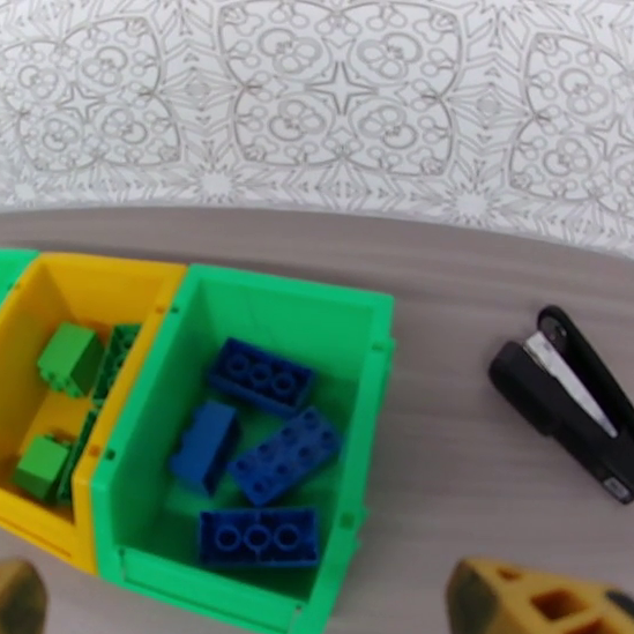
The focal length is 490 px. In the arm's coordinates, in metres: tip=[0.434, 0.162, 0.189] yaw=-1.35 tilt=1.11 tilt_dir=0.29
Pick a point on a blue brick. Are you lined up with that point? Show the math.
Blue brick: pixel (250, 374)
Where the gripper would land, going straight down: (301, 630)
Gap right in the image: about -0.026 m
Gap up in the image: about 0.157 m
Image right, in the arm's axes = (cos(yaw), sin(yaw)) = (cos(-1.35), sin(-1.35)) = (0.219, -0.976)
Image up, in the arm's axes = (-sin(yaw), cos(yaw)) = (0.976, 0.219)
Move = gap right * image right + gap up * image up = -0.026 * (0.219, -0.976) + 0.157 * (0.976, 0.219) = (0.148, 0.060) m
Target = tip + move = (0.434, 0.162) + (0.148, 0.060) = (0.582, 0.222) m
Distance to move = sqrt(0.148^2 + 0.060^2) = 0.160 m
Lined up (within 0.02 m)? 0.160 >= 0.02, so no
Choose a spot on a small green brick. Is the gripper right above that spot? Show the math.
Small green brick: pixel (42, 467)
Where the gripper would land, going straight down: (301, 630)
Gap right in the image: about -0.162 m
Gap up in the image: about 0.098 m
Image right, in the arm's axes = (cos(yaw), sin(yaw)) = (cos(-1.35), sin(-1.35)) = (0.219, -0.976)
Image up, in the arm's axes = (-sin(yaw), cos(yaw)) = (0.976, 0.219)
Move = gap right * image right + gap up * image up = -0.162 * (0.219, -0.976) + 0.098 * (0.976, 0.219) = (0.060, 0.180) m
Target = tip + move = (0.434, 0.162) + (0.060, 0.180) = (0.494, 0.342) m
Distance to move = sqrt(0.060^2 + 0.180^2) = 0.190 m
Lined up (within 0.02 m)? 0.190 >= 0.02, so no
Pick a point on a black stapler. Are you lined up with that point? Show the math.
Black stapler: pixel (551, 377)
Where the gripper would land, going straight down: (301, 630)
Gap right in the image: about 0.170 m
Gap up in the image: about 0.132 m
Image right, in the arm's axes = (cos(yaw), sin(yaw)) = (cos(-1.35), sin(-1.35)) = (0.219, -0.976)
Image up, in the arm's axes = (-sin(yaw), cos(yaw)) = (0.976, 0.219)
Move = gap right * image right + gap up * image up = 0.170 * (0.219, -0.976) + 0.132 * (0.976, 0.219) = (0.166, -0.137) m
Target = tip + move = (0.434, 0.162) + (0.166, -0.137) = (0.600, 0.025) m
Distance to move = sqrt(0.166^2 + (-0.137)^2) = 0.215 m
Lined up (within 0.02 m)? 0.215 >= 0.02, so no
